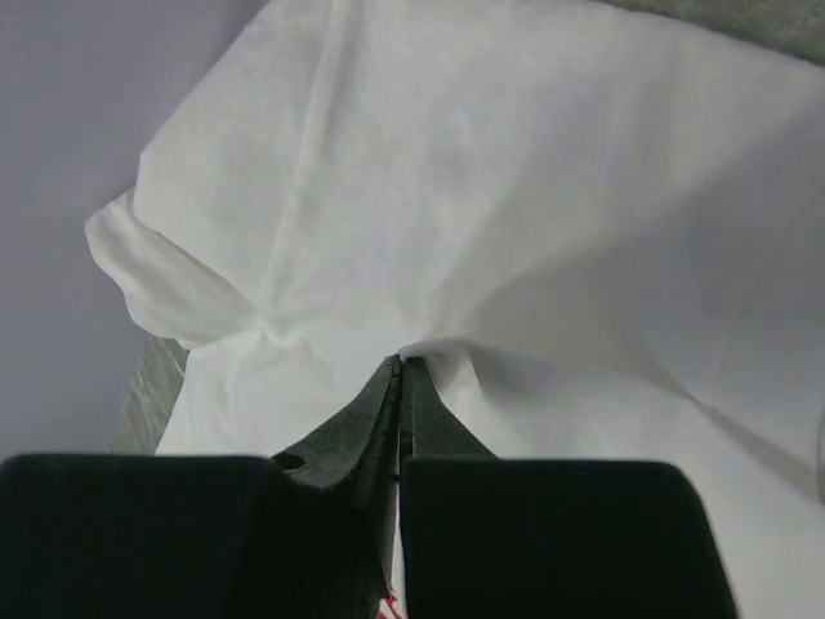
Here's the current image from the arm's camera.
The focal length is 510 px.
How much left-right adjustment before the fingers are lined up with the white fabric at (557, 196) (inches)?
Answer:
It comes to 1.8 inches right.
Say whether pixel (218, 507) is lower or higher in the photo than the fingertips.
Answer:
In the photo, pixel (218, 507) appears lower than the fingertips.
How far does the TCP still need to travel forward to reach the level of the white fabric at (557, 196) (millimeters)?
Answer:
40 millimeters ahead.
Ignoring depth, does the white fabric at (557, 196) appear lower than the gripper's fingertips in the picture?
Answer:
No.
